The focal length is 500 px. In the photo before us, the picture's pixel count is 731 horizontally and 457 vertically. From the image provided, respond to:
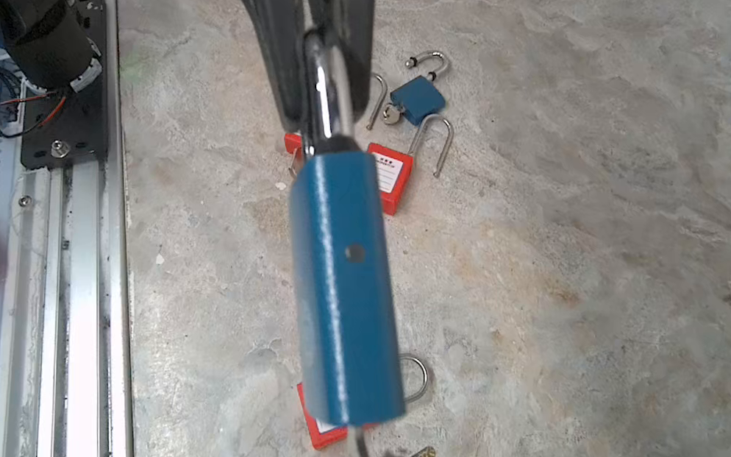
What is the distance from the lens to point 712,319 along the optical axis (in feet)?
1.21

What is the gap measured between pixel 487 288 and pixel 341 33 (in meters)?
0.31

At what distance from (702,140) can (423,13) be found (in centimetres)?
27.7

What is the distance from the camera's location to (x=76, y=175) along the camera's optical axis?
1.375 ft

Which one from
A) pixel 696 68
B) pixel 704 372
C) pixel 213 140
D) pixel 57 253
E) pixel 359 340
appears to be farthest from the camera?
pixel 696 68

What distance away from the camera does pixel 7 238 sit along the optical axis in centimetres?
38.9

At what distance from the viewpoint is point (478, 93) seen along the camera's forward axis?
459 millimetres

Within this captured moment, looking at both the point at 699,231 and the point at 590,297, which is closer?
the point at 590,297

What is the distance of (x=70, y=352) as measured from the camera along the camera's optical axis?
1.163ft

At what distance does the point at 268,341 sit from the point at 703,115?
41.8cm

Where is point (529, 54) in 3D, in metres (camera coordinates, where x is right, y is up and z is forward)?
(0.157, 0.157, 0.481)

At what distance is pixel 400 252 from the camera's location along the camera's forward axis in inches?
15.36

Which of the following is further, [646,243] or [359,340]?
[646,243]

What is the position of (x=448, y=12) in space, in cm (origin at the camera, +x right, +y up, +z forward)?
(8.4, 20.8, 50.6)

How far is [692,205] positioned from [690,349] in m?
0.11

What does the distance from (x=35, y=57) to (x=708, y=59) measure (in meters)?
0.61

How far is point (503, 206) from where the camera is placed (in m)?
0.41

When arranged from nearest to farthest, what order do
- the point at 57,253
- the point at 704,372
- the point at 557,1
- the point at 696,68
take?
the point at 704,372 → the point at 57,253 → the point at 696,68 → the point at 557,1

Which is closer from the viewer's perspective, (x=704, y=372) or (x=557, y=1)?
(x=704, y=372)

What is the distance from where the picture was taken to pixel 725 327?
36.7cm

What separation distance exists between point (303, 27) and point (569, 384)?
1.073ft

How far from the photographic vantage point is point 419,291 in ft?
1.24

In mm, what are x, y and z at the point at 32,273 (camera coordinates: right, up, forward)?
(-258, -32, 376)
